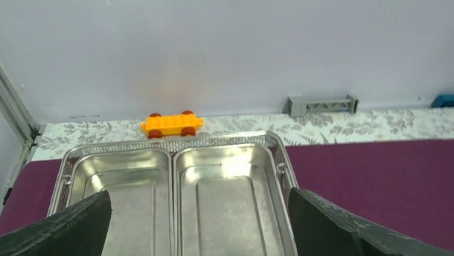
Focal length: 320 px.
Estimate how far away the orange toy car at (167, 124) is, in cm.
61.0
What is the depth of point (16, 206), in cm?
53.3
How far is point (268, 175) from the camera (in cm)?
52.4
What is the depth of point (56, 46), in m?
0.544
